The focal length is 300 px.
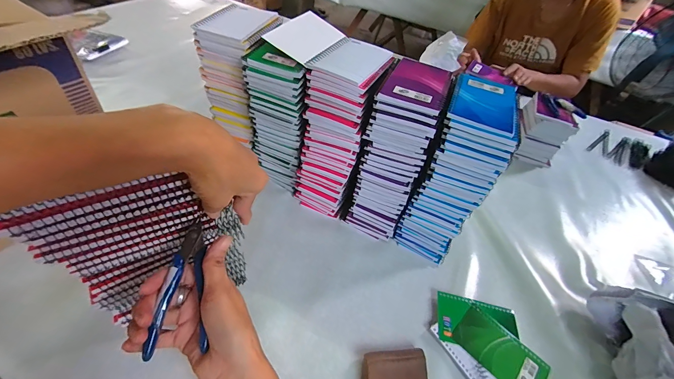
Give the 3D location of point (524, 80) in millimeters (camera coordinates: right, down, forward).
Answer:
(578, -335, 935)

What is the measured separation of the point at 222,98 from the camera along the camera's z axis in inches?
21.20

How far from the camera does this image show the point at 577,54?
1.046 meters

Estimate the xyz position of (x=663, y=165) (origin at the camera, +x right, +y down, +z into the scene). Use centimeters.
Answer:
(87.7, -6.5, 81.4)

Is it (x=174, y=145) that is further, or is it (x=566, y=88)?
(x=566, y=88)

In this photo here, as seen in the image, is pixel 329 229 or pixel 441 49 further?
pixel 441 49

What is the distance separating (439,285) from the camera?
1.725ft

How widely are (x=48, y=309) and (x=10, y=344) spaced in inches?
1.97

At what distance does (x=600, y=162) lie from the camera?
86.4cm

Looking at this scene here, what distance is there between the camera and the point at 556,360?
46.0 cm

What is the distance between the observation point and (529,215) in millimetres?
693

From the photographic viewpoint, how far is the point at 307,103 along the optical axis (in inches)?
17.87

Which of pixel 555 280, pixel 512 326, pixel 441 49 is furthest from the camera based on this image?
pixel 441 49

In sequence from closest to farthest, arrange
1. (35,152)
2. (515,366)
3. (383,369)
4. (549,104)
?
(35,152) → (383,369) → (515,366) → (549,104)

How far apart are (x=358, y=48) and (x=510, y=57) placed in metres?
0.957

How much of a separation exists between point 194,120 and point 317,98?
25.3cm

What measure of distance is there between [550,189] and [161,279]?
0.846 meters

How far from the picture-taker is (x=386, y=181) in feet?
1.634

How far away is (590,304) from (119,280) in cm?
69.0

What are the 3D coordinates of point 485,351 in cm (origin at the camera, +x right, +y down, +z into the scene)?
(22.3, 24.2, 45.4)

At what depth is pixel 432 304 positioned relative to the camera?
0.498 meters

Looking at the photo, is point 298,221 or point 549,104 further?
point 549,104

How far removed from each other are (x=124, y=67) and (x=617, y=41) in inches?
87.25
